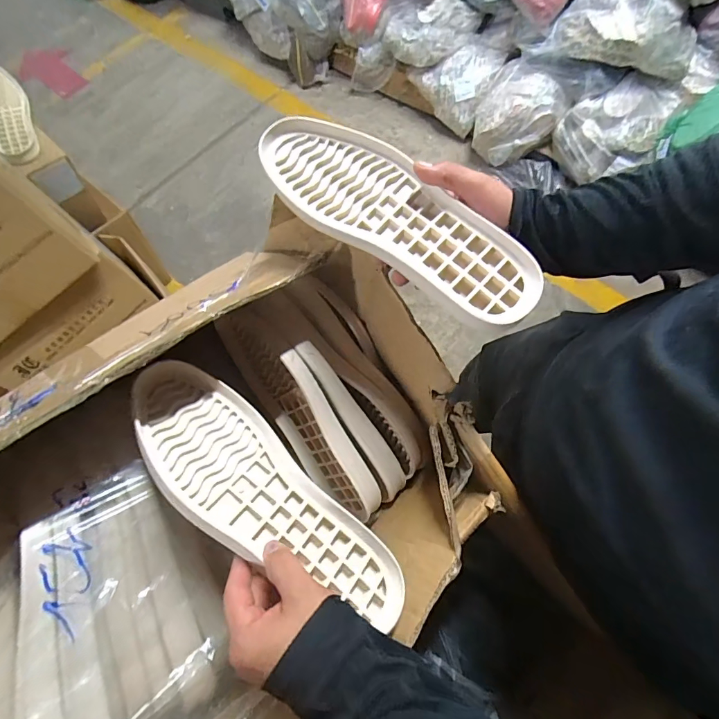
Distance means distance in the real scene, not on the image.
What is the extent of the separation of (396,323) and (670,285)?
26.6cm

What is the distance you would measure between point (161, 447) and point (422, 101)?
1675mm

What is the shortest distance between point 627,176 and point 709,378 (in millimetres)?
191

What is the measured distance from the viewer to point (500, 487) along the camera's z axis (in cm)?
39.9

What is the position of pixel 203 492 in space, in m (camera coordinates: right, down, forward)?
(-0.130, 0.111, 0.345)

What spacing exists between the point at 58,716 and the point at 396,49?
1.788 metres

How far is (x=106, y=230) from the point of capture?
0.983 m

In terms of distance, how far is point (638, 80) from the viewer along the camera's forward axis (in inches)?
48.81

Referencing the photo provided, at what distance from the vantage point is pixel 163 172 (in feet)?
5.083

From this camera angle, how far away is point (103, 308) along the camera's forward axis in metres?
0.850

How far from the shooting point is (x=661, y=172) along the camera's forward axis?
12.29 inches

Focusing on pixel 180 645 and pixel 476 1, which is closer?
pixel 180 645

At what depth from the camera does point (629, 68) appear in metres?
1.214

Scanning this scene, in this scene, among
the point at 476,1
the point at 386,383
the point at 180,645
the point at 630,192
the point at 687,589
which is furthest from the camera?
the point at 476,1

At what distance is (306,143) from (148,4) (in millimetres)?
2064

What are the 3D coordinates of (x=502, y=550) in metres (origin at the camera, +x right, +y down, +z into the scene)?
(0.183, 0.245, 0.532)

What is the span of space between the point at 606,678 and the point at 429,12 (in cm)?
175.2

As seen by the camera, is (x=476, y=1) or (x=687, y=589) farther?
(x=476, y=1)

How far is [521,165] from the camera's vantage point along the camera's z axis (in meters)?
1.401

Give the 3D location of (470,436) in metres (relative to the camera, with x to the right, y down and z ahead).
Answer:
(0.108, 0.075, 0.405)

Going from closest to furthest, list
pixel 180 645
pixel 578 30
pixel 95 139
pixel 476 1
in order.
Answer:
1. pixel 180 645
2. pixel 578 30
3. pixel 476 1
4. pixel 95 139

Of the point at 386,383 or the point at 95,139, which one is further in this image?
the point at 95,139

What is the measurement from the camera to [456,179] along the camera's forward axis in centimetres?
34.3
